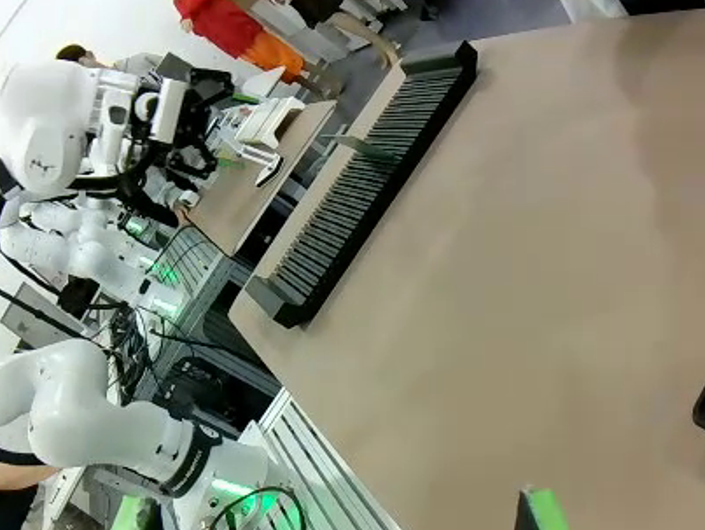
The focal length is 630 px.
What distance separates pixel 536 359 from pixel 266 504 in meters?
0.612

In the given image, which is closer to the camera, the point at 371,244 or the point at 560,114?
the point at 560,114

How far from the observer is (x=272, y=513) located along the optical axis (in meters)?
0.929

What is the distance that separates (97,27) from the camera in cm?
445.6

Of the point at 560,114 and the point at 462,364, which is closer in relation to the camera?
the point at 462,364

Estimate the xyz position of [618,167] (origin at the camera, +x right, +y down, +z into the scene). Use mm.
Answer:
(246, -94, 545)

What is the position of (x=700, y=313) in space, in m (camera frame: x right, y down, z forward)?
(0.244, 0.029, 0.394)

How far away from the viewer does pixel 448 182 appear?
2.543ft

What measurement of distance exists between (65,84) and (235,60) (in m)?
4.551

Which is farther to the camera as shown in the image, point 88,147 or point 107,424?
point 107,424

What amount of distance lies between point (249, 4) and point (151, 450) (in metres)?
4.115

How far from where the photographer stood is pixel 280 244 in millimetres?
1105

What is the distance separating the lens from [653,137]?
0.527m

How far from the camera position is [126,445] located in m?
0.893

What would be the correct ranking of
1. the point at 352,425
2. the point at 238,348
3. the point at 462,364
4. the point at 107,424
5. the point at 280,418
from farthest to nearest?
the point at 238,348, the point at 280,418, the point at 107,424, the point at 352,425, the point at 462,364

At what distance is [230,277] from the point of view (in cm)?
201.5

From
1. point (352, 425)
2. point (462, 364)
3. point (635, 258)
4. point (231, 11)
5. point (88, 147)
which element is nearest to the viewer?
point (635, 258)

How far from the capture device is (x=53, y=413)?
2.686ft

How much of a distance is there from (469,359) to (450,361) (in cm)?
2.7

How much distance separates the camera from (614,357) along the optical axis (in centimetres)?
43.5

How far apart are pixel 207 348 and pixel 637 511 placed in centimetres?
182.2

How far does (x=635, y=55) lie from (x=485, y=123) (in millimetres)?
229

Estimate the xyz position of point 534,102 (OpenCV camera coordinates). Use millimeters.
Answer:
(217, -197, 718)
